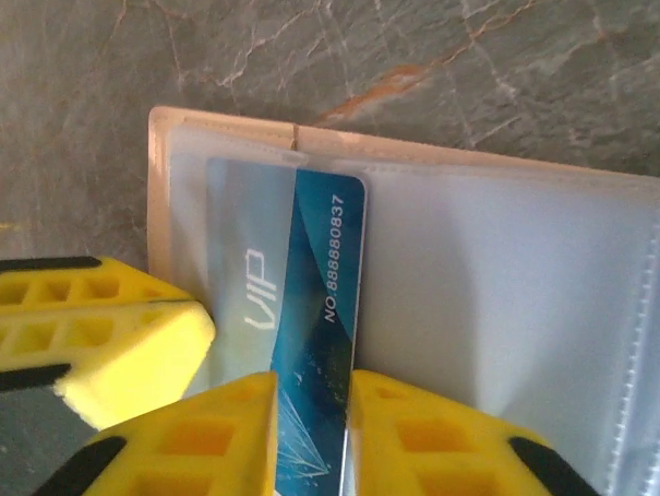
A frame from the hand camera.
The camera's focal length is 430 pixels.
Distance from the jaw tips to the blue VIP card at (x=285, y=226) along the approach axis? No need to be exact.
2 centimetres
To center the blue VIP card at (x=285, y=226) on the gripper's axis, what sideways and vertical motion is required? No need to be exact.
left: 1 centimetre, up: 3 centimetres
